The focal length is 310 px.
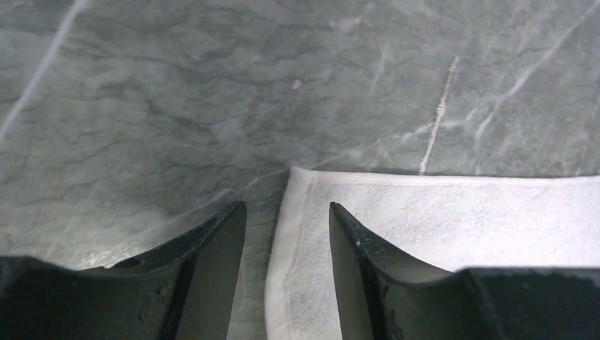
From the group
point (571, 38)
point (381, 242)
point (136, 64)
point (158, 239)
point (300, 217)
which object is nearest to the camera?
point (381, 242)

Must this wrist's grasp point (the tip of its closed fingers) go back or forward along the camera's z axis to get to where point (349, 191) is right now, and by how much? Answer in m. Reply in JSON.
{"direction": "forward", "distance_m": 0.027}

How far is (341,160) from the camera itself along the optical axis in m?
0.169

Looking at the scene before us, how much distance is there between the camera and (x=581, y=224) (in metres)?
0.294

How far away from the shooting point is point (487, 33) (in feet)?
0.605

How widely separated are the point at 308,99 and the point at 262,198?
0.055 m

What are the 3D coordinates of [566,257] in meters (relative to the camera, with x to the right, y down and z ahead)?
(0.266, 0.085, 0.301)

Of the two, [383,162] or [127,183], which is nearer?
[127,183]

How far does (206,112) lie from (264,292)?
0.342 feet

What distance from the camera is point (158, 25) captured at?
0.120m

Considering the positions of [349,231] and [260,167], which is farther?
[260,167]

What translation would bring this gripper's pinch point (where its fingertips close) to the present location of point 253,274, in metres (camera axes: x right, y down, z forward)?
(-0.019, 0.039, 0.018)

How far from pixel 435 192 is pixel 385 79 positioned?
0.284 ft

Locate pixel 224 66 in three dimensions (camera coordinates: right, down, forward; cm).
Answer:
(-3.3, -4.6, 13.3)

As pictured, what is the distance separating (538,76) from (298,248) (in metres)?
0.206

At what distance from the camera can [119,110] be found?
0.122 metres

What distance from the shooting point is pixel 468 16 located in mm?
176

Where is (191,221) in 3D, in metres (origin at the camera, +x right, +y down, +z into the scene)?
(-0.052, 0.024, 0.146)

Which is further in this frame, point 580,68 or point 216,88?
point 580,68

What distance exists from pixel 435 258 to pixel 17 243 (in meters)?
0.238

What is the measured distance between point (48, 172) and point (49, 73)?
0.038 m

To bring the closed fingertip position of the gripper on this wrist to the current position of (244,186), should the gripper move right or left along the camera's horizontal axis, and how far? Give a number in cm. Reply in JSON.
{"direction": "left", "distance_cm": 2.1}

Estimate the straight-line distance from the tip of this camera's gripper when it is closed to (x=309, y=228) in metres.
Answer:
0.030

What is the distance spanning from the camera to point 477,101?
196 mm

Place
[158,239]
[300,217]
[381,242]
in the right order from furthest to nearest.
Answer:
1. [300,217]
2. [158,239]
3. [381,242]

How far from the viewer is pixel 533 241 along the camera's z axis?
0.882 ft

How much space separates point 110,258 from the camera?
0.136 metres
